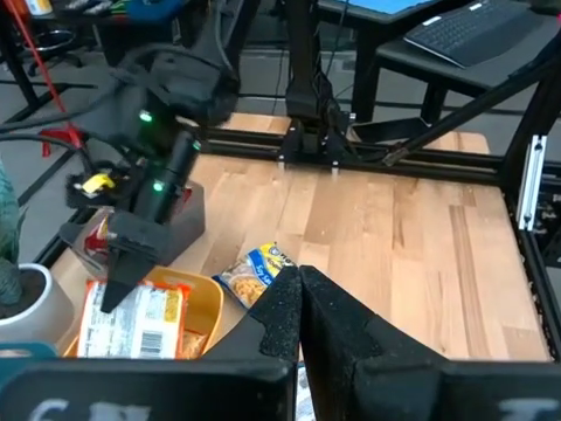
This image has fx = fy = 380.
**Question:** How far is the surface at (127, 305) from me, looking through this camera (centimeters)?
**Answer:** 37.9 centimeters

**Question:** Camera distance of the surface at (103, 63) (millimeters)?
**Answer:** 3280 millimeters

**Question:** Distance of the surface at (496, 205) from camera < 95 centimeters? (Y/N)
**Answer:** Y

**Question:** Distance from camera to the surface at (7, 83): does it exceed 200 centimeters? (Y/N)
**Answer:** Y

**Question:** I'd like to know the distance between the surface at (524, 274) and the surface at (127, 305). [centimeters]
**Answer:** 55.1 centimeters

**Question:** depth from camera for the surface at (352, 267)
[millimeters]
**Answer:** 587 millimeters

